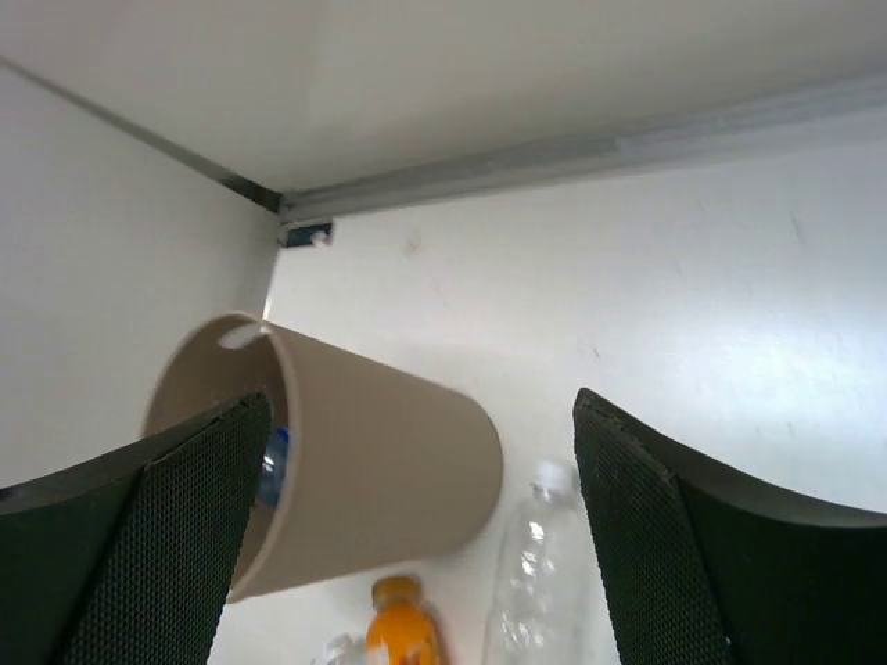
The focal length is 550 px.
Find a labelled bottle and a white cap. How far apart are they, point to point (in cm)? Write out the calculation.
Labelled bottle: pixel (537, 622), depth ≈ 44.3 cm
White cap: pixel (556, 477), depth ≈ 45.9 cm
Offset in the image plane ≈ 11.7 cm
Depth offset = 45.9 - 44.3 = 1.6 cm
Distance = √(offset in the image plane² + depth offset²) = √(11.7² + 1.6²) = 11.8 cm
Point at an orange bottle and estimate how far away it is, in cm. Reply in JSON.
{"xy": [402, 636], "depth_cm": 46.1}
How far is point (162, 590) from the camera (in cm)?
9.3
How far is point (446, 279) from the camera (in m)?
0.587
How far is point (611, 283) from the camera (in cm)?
46.9
